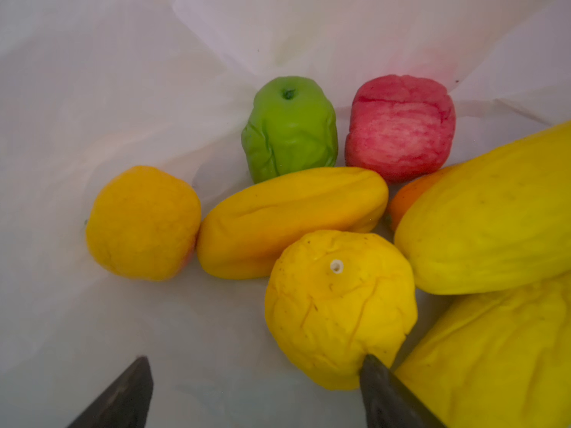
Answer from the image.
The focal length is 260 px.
Horizontally, is the long yellow fruit at [517, 217] to the left or right of the gripper in the frame?
1: left 2: right
=> 2
Someone wants to drag the green fruit at [288, 134] to the long yellow fruit at [517, 217]. Do they drag it right or left in the picture?
1: right 2: left
=> 1
Which way does the green fruit at [288, 134] need to move relative to the camera to reach the long yellow fruit at [517, 217], farther or closer?
1: farther 2: closer
=> 2
Which way, up or down in the image, would the green fruit at [288, 134] have to slide to end up at the long yellow fruit at [517, 217]?
1: down 2: up
=> 1
